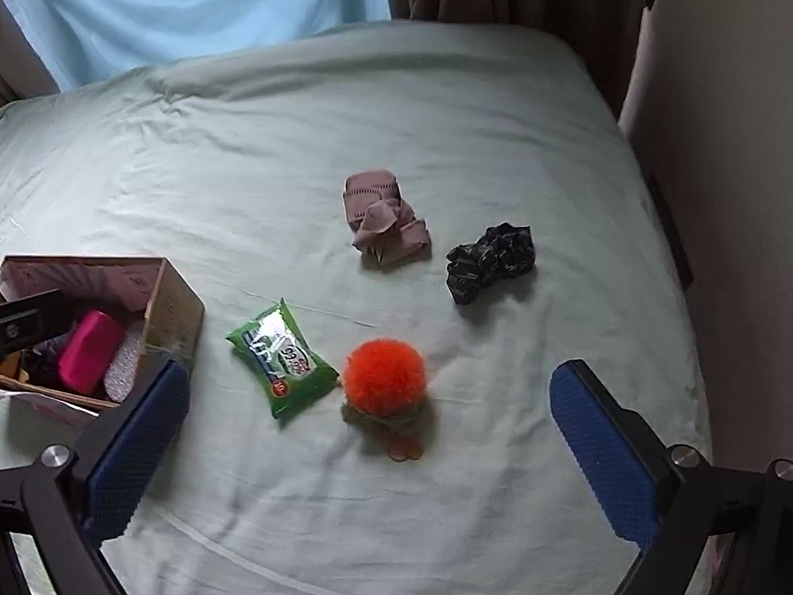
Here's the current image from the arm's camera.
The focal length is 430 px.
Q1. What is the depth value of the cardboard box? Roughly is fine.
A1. 17 inches

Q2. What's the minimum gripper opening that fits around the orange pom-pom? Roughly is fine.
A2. 3 inches

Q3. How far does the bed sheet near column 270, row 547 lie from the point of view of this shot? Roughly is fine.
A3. 11 inches

